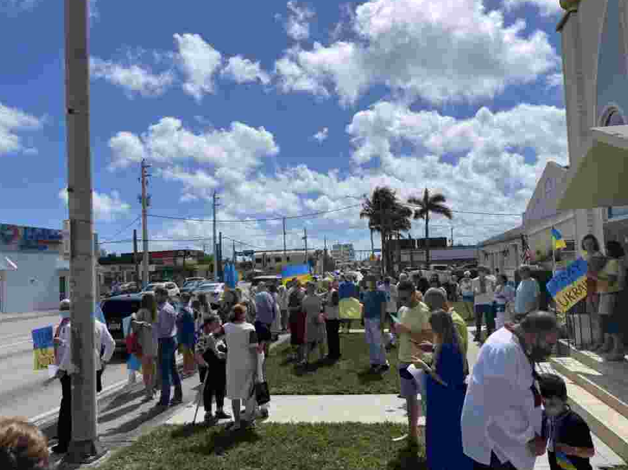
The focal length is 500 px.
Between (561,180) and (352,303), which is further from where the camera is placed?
(352,303)

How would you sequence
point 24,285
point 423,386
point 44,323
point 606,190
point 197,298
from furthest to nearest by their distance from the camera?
point 24,285 → point 44,323 → point 197,298 → point 606,190 → point 423,386

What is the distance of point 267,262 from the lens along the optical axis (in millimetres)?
68456

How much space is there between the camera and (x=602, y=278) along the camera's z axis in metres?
7.12

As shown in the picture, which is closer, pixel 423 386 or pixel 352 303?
pixel 423 386

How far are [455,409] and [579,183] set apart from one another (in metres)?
5.81

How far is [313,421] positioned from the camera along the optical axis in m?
6.90

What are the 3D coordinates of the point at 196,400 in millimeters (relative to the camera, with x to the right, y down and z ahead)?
(-1903, 2687, 8012)

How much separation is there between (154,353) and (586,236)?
7198mm

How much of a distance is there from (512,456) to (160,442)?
15.3 feet

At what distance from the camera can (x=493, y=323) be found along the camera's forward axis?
1299 cm

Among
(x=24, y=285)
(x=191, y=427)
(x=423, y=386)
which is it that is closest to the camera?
(x=423, y=386)

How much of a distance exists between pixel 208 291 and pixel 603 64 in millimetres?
23789

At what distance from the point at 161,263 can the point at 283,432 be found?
77020 millimetres

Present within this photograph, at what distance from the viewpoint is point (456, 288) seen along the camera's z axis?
27285 mm

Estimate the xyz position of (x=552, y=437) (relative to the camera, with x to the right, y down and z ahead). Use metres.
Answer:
(1.58, 1.34, 3.24)

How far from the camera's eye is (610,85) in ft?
35.5

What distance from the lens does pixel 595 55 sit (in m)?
11.5

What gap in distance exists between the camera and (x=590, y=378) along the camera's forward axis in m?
7.17

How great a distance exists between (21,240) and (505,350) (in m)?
40.1

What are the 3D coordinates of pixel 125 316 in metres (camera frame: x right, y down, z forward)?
(-5.07, 2.19, 13.32)

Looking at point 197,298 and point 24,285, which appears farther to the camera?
point 24,285

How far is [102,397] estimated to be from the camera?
29.5 ft
